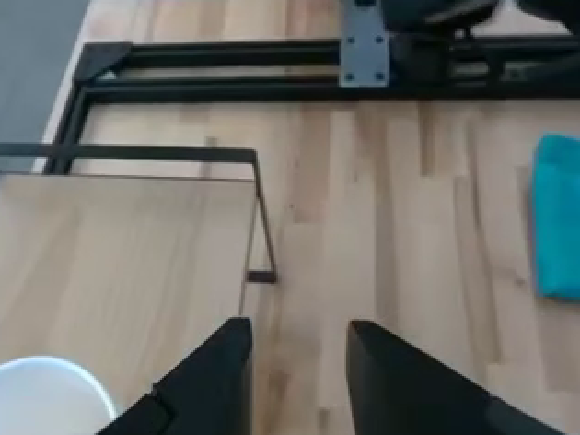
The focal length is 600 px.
* **camera range to pixel (400, 382):** 0.078 m
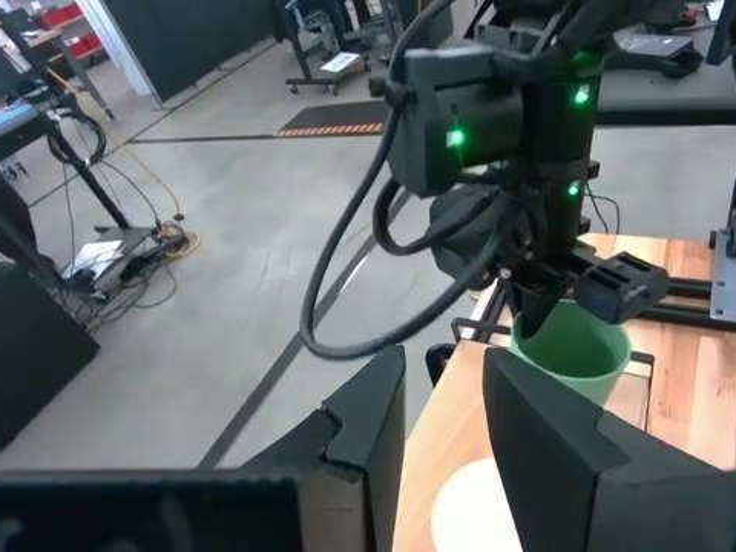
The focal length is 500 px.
* **camera range to pixel (558, 423):** 0.068 m
